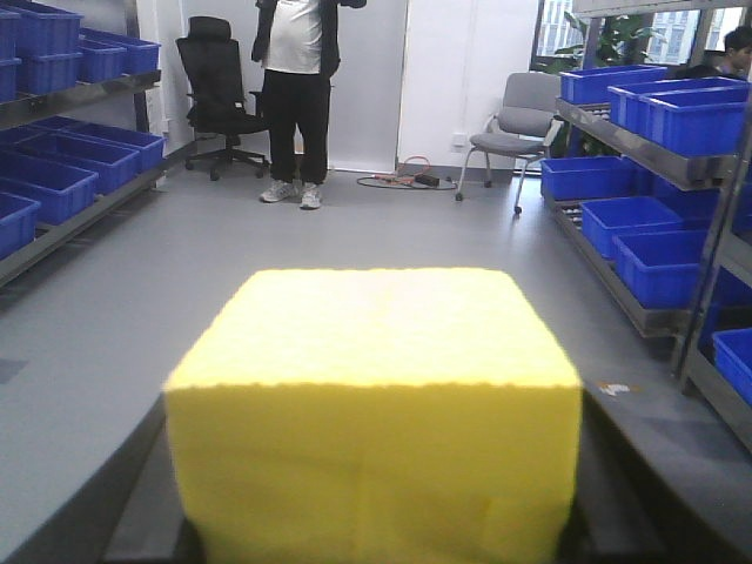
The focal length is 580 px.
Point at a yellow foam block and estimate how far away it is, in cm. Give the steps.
Position in the image: (377, 377)
Endpoints: (168, 415), (581, 415)
Apparent size = 581 - 168 = 413 px
True size ≈ 5.3 cm
Distance from the camera = focal length * true size / apparent size = 580 * 5.3 / 413 = 7.4 cm
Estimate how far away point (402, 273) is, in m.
0.103
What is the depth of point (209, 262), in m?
2.679
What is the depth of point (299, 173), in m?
3.752
